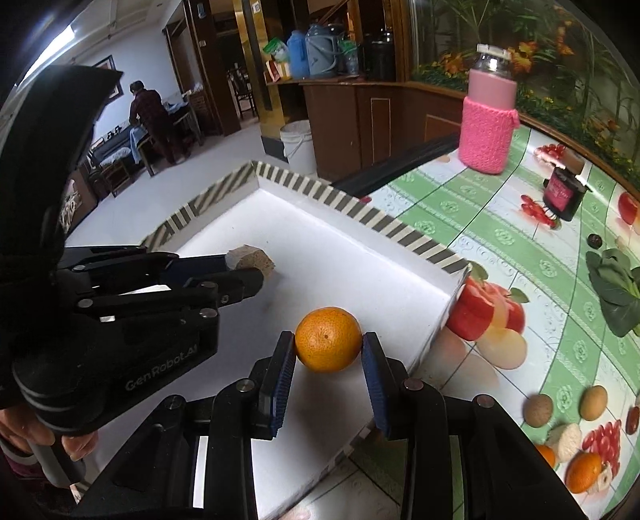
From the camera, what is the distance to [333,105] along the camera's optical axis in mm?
1134

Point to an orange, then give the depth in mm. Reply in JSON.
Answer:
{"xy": [328, 339], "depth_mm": 107}

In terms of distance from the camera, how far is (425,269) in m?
0.167

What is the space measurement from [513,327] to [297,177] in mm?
219

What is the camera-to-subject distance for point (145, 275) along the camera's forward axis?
11.6 centimetres

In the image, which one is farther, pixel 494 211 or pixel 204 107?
pixel 204 107

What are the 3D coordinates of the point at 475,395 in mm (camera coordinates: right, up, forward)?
(94, -76, 122)

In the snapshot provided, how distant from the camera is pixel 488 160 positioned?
0.252m

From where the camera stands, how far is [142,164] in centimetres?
269.5

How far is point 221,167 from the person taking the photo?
2.131 metres

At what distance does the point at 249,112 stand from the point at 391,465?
14.930 feet

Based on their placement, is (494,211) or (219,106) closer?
(494,211)

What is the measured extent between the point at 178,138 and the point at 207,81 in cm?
89.4

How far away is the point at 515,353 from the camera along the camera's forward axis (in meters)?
0.132

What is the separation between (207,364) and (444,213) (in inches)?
9.84

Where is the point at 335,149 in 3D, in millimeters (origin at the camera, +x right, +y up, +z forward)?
(54, 781, 1381)

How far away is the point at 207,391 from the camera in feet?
0.442

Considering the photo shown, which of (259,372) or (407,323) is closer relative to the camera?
(259,372)
